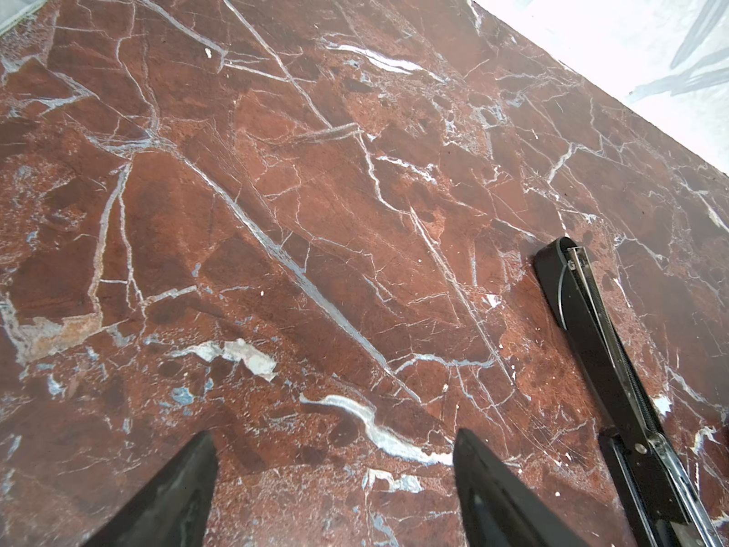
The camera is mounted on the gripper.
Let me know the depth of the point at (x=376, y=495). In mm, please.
About 172 mm from the camera.

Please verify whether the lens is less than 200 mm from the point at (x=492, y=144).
No.

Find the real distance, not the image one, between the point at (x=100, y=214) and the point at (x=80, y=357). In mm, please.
I get 74 mm.

